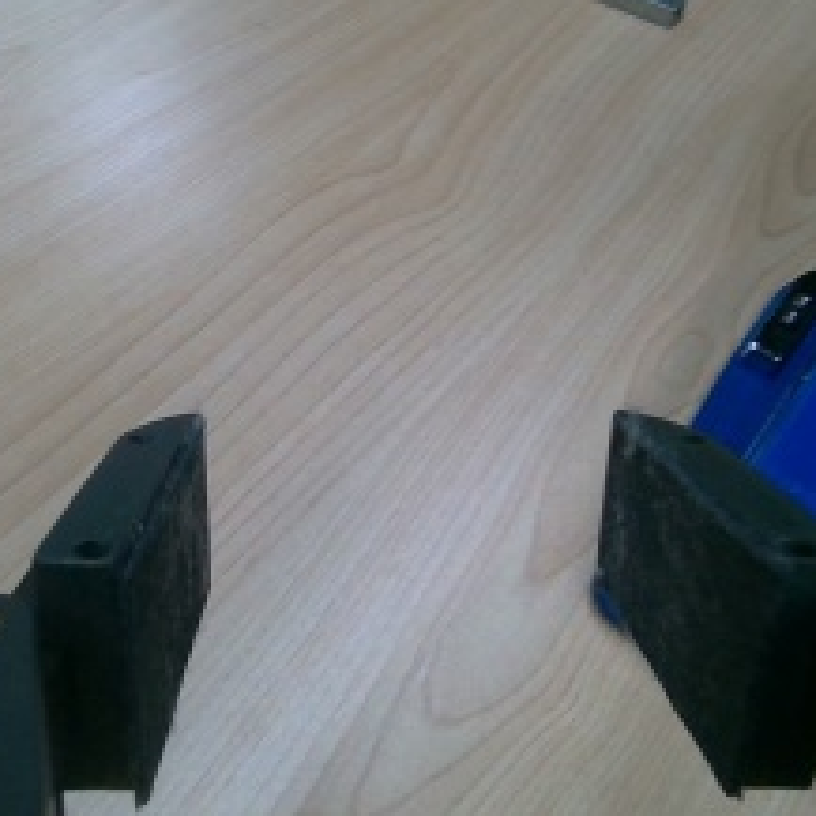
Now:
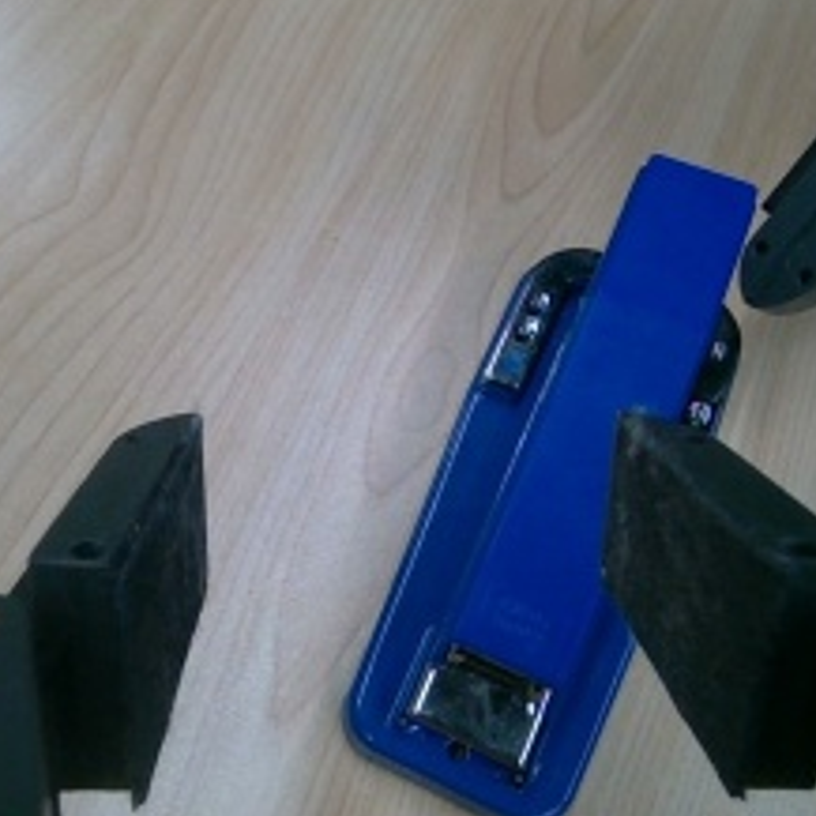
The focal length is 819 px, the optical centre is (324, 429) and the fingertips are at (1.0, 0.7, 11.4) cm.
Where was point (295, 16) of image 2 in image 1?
[593, 70]
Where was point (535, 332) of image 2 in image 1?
[796, 324]
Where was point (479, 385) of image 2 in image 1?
[740, 357]
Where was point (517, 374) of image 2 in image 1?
[779, 350]
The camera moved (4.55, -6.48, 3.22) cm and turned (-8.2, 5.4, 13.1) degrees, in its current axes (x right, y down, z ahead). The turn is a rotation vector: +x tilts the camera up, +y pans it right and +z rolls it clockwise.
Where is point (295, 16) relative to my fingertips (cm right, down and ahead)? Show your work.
In image 1: (593, 70)
Lens distortion: small
Corrected for the turn = (593, 70) rotated by (8.2, -5.4, -13.1) degrees = (422, -117)
Parallax in y = -117 - 16 = -133 px
Pixels from centre = -117 - 429 = -546 px
Depth = (focal length * move down - pixels from centre * move ahead) / parallax = (819 * (-6.48) - (-546) * 3.22) / (-133) = (-5307.12 - (-1758.12)) / (-133) = -3549 / (-133) = 26.7 cm
Right of the camera = (x - centre x) * depth / focal length = (295 - 324) * 26.7 / 819 = -0.9 cm
Down from the camera = (y - centre y) * depth / focal length = (16 - 429) * 26.7 / 819 = -13.5 cm
Offset = (right, down, depth) - fingertips = (-0.9, -13.5, 26.7) - (1.0, 0.7, 11.4) = (-1.9, -14.2, 15.3) cm
Between the fingers? no
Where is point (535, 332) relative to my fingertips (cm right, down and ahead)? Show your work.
In image 1: (796, 324)
Lens distortion: small
Corrected for the turn = (796, 324) rotated by (8.2, -5.4, -13.1) degrees = (666, 115)
Parallax in y = 115 - 332 = -217 px
Pixels from centre = 115 - 429 = -314 px
Depth = (focal length * move down - pixels from centre * move ahead) / parallax = (819 * (-6.48) - (-314) * 3.22) / (-217) = (-5307.12 - (-1011.08)) / (-217) = -4296.04 / (-217) = 19.8 cm
Right of the camera = (x - centre x) * depth / focal length = (535 - 324) * 19.8 / 819 = 5.1 cm
Down from the camera = (y - centre y) * depth / focal length = (332 - 429) * 19.8 / 819 = -2.3 cm
Offset = (right, down, depth) - fingertips = (5.1, -2.3, 19.8) - (1.0, 0.7, 11.4) = (4.1, -3.0, 8.4) cm
Between the fingers? no
